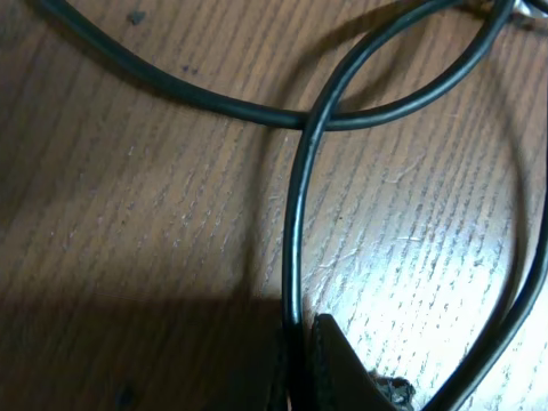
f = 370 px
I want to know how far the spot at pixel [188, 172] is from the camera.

approx. 10.0cm

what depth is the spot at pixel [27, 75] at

approx. 9.8cm

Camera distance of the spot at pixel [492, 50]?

approx. 11.1cm

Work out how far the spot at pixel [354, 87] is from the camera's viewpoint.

approx. 10.5cm

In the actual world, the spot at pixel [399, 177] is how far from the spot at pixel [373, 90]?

approx. 2.6cm

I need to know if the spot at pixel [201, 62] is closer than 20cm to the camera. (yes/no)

yes

